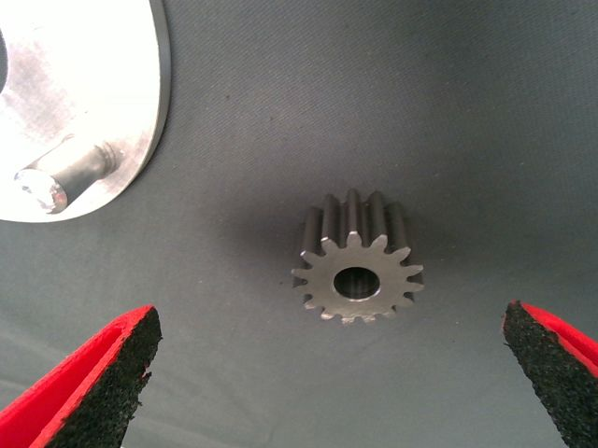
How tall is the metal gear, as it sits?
I'd say 0.9 inches.
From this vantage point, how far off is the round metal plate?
The camera is 4.1 inches from the round metal plate.
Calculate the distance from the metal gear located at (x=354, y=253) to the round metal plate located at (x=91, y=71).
Straight line: 3.7 inches.
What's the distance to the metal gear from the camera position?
The camera is 4.4 inches from the metal gear.
